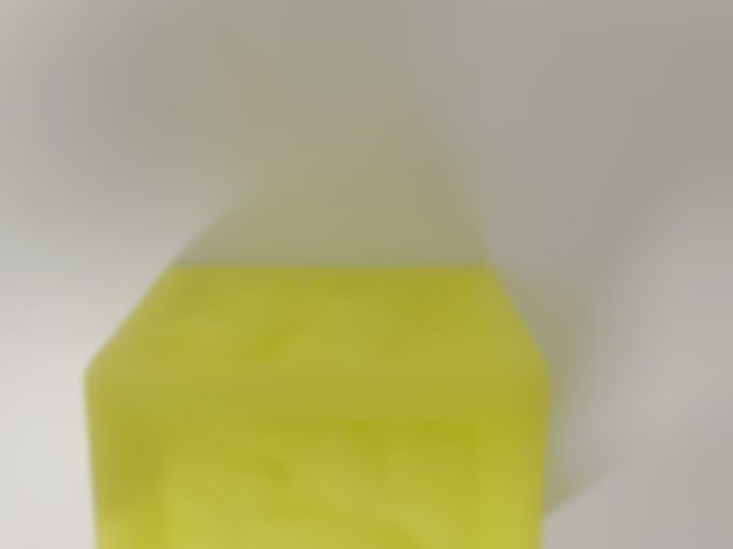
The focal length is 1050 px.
Need to know how much deeper the point at <600, 458> is than the point at <197, 330>.
39 millimeters
